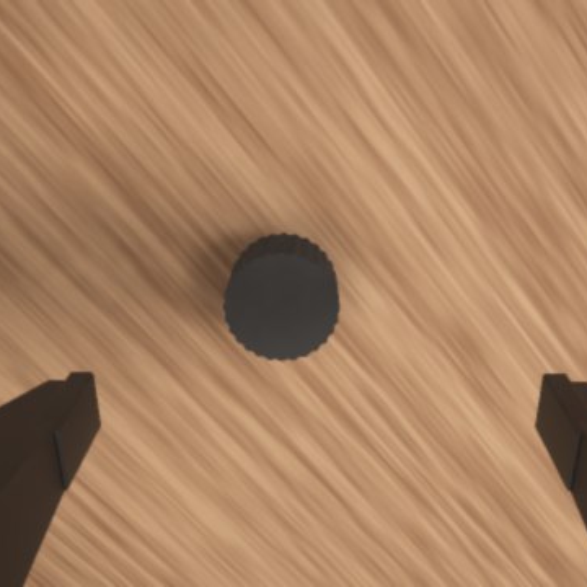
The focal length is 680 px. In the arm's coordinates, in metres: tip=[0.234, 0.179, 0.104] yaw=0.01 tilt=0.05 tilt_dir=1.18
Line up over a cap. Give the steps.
Cap: pixel (282, 297)
Spot straight below the gripper: (315, 308)
Gap right in the picture ≈ -0.009 m
Gap up in the picture ≈ 0.003 m
Picture right, in the arm's axes = (cos(yaw), sin(yaw)) = (cos(0.01), sin(0.01)) = (1.000, 0.010)
Picture up, in the arm's axes = (-sin(yaw), cos(yaw)) = (-0.010, 1.000)
Move = gap right * picture right + gap up * picture up = -0.009 * (1.000, 0.010) + 0.003 * (-0.010, 1.000) = (-0.009, 0.003) m
Target = tip + move = (0.234, 0.179) + (-0.009, 0.003) = (0.225, 0.182) m
Distance to move = sqrt((-0.009)^2 + 0.003^2) = 0.009 m
Already lined up (within 0.02 m)? 0.009 < 0.02, so yes
